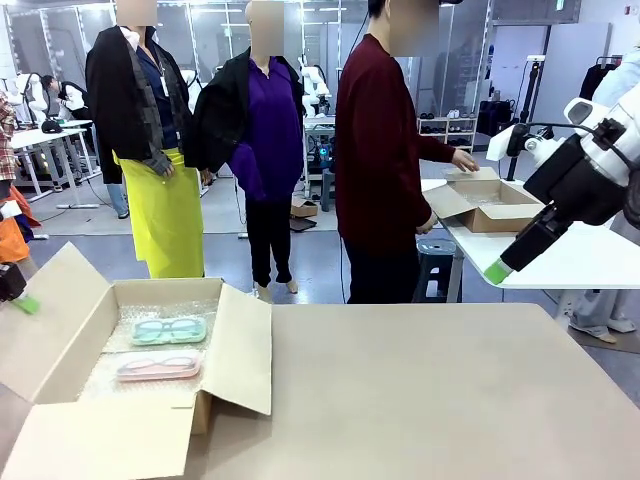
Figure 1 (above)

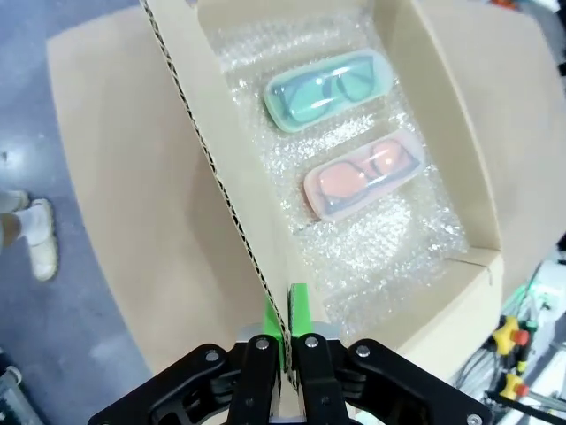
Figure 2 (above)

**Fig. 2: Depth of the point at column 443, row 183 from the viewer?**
36.3 cm.

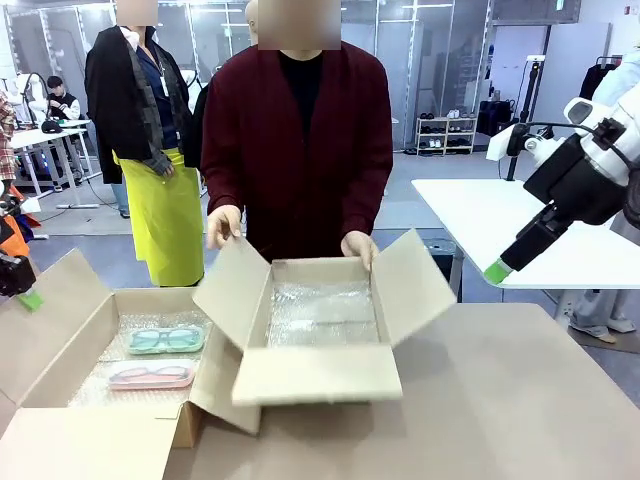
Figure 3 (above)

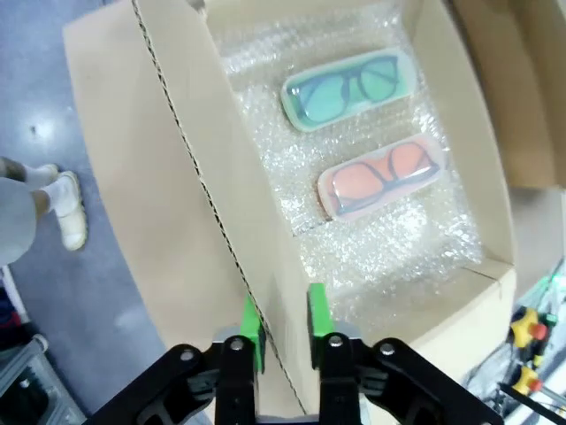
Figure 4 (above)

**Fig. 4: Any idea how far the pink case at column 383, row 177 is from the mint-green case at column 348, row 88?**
11.0 cm.

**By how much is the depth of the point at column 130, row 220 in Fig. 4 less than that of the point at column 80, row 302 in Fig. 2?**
70.4 cm.

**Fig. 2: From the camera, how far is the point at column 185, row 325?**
31.8 cm.

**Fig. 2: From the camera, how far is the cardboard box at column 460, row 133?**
33.0 cm.

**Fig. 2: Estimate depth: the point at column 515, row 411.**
75.5 cm.

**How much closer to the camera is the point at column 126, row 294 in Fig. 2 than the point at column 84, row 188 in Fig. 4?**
76.7 cm.

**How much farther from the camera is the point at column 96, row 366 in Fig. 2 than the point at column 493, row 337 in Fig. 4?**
68.6 cm.

